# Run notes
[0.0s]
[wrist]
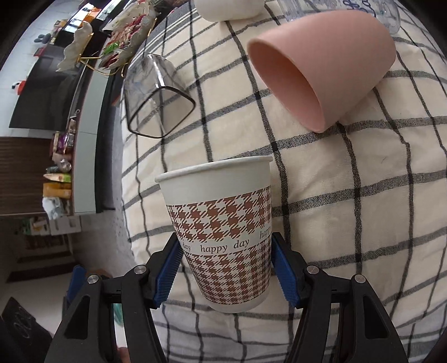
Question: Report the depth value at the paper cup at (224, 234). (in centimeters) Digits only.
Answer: 7.7

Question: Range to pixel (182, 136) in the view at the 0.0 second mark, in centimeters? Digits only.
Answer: 17.2

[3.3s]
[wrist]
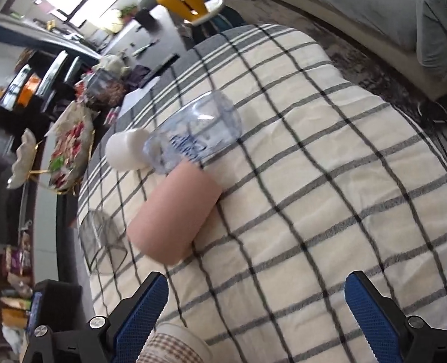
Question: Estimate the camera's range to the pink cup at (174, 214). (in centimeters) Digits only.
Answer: 23.3

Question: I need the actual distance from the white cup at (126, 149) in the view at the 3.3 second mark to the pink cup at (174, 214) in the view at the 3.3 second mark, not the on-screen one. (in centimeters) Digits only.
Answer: 16.0

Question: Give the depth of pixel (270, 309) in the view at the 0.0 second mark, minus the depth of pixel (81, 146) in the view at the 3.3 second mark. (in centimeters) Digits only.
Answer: -46.4

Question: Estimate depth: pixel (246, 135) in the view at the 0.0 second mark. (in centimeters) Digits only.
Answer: 13.8

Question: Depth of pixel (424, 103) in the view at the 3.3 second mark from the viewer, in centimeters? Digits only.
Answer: 56.1

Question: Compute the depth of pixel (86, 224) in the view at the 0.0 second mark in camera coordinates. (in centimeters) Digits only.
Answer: 171.9

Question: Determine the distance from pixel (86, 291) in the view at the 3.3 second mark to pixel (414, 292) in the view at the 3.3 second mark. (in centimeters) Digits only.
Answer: 171.1

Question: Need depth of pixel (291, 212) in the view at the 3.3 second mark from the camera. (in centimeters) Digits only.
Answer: 22.4

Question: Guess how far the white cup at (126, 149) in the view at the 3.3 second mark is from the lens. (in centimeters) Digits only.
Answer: 32.7

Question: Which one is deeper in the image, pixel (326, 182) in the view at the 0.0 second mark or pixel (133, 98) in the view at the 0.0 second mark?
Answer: pixel (133, 98) in the view at the 0.0 second mark

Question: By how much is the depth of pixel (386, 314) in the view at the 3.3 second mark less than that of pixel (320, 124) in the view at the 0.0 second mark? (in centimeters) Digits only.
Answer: 3.6

